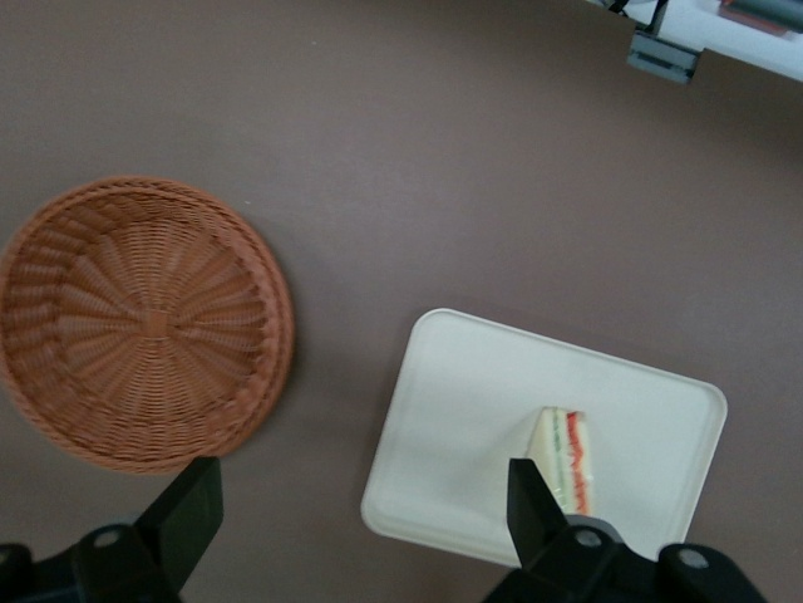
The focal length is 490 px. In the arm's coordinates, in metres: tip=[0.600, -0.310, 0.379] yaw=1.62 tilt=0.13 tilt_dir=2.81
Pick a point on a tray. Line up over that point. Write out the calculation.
Tray: pixel (464, 415)
Spot straight below the gripper: (376, 339)
Gap right in the picture ~ 0.098 m
Gap up in the picture ~ -0.088 m
Picture right, in the arm's axes = (cos(yaw), sin(yaw)) = (cos(1.62), sin(1.62)) = (-0.049, 0.999)
Picture up, in the arm's axes = (-sin(yaw), cos(yaw)) = (-0.999, -0.049)
Move = gap right * picture right + gap up * picture up = 0.098 * (-0.049, 0.999) + (-0.088) * (-0.999, -0.049) = (0.083, 0.102) m
New position = tip + move = (0.600, -0.310) + (0.083, 0.102) = (0.683, -0.208) m
Length of the move = sqrt(0.083**2 + 0.102**2) = 0.132 m
Lined up before moving (within 0.02 m)? 0.132 >= 0.02, so no
